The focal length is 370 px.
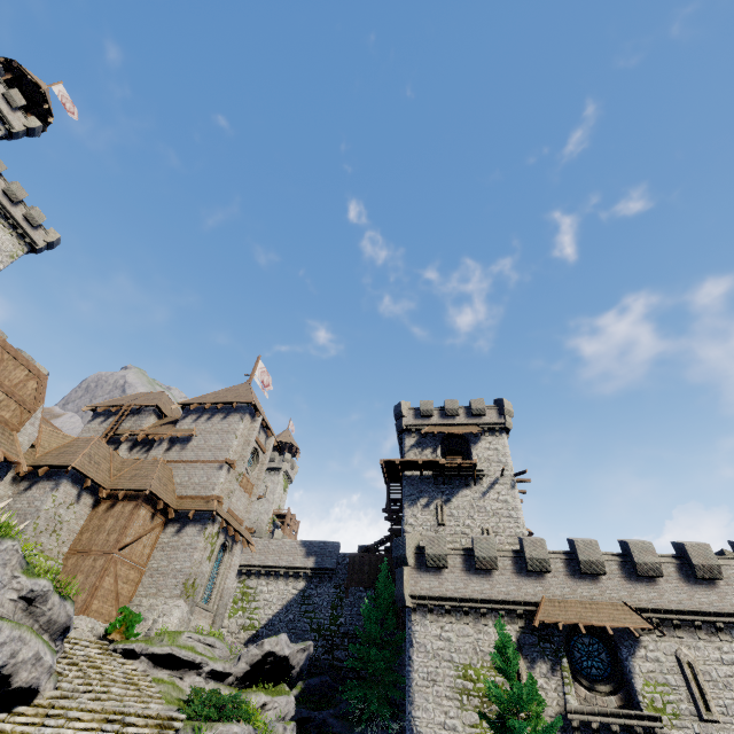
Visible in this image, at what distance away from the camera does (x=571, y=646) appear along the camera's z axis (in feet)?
67.2

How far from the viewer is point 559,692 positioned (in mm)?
18703

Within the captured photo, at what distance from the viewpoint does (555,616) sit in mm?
20000

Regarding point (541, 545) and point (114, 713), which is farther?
point (541, 545)

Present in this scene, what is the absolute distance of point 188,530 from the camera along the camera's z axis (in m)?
24.0

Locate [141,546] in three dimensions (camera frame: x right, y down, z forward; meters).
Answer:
(-13.77, 10.97, 22.42)

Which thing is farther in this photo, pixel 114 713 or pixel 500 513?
pixel 500 513

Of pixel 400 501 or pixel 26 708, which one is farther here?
pixel 400 501

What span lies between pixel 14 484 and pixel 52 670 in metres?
14.0

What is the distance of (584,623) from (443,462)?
46.5ft

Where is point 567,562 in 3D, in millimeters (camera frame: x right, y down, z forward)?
(12108, 11830, 22203)

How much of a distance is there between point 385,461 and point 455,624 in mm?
13824

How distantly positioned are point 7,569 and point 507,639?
20197 millimetres

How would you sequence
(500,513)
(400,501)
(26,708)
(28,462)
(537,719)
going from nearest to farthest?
(26,708), (537,719), (28,462), (500,513), (400,501)

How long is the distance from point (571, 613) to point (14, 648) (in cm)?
2400

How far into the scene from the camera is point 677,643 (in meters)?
19.3

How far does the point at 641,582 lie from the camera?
21.0 meters

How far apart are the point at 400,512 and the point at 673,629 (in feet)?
62.7

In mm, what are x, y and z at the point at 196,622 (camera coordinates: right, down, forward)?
(-10325, 15471, 22250)

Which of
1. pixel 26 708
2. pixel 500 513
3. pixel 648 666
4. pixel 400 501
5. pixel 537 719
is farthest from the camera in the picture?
pixel 400 501

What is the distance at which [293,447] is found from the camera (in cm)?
7894

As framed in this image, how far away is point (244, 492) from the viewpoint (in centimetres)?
2905

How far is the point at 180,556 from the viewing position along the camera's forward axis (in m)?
22.9
